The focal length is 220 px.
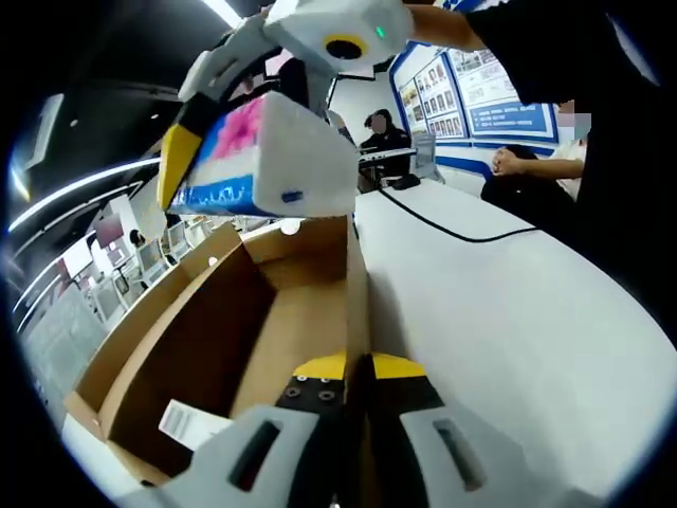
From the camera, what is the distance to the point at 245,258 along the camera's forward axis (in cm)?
26.9

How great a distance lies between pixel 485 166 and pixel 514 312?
3277mm

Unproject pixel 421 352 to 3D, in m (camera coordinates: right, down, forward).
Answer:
(0.060, 0.082, 0.173)

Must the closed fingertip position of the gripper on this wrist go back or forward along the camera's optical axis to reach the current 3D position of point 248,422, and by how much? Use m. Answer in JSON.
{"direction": "back", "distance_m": 0.075}

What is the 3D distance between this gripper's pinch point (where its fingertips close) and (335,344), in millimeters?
79

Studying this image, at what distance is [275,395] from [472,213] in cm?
43.5

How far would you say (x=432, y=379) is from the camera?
14.7 cm

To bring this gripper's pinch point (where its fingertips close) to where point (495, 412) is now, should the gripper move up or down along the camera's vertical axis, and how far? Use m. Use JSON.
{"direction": "down", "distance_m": 0.057}

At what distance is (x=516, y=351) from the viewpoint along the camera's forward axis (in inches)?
5.34

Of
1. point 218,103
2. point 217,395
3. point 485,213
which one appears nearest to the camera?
point 218,103

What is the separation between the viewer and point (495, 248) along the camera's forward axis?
27.0cm

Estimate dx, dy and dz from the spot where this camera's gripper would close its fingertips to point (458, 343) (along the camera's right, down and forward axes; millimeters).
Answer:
(96, 25, 44)

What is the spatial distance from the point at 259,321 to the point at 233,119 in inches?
9.29

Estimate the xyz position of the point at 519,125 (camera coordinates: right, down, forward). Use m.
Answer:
(1.848, -1.446, 1.587)

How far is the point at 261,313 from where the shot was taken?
0.867 feet

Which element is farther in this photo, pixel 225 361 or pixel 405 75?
pixel 405 75

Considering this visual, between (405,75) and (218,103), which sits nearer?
(218,103)

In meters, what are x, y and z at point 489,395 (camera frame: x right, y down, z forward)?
(0.100, 0.100, 0.116)

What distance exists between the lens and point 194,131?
0.261 ft

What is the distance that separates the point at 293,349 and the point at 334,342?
0.04 m

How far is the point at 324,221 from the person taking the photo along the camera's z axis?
26.6 centimetres

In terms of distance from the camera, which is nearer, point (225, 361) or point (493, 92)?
point (225, 361)

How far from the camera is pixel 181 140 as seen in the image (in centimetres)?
7.7

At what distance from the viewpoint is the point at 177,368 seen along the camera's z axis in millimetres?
128

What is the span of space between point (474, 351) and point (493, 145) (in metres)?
3.29

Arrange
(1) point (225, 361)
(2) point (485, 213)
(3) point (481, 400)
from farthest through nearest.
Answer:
1. (2) point (485, 213)
2. (1) point (225, 361)
3. (3) point (481, 400)

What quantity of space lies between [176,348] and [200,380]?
0.04 m
